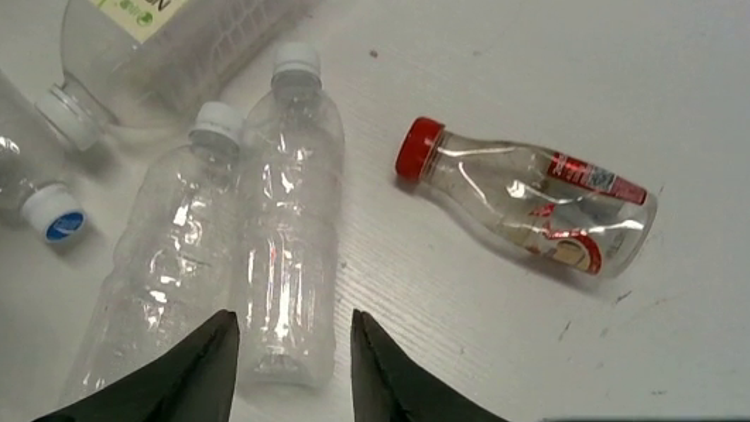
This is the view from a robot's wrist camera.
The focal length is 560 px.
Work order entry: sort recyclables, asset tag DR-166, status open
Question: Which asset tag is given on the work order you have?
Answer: The asset tag on the work order is DR-166.

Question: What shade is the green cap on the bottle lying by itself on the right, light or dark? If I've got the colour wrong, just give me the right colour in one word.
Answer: Red

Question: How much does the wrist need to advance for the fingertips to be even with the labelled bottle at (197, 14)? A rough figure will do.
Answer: Around 24 cm

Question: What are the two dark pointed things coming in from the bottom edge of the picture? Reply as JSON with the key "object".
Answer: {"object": "gripper fingers"}

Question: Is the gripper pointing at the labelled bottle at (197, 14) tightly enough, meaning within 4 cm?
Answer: No

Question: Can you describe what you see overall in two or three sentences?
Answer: Several clear plastic bottles are lying on a pale surface, with most of them grouped on the left. One bottle with a red cap and a red label lies apart on the right. The dark fingers of my gripper reach in from the bottom.

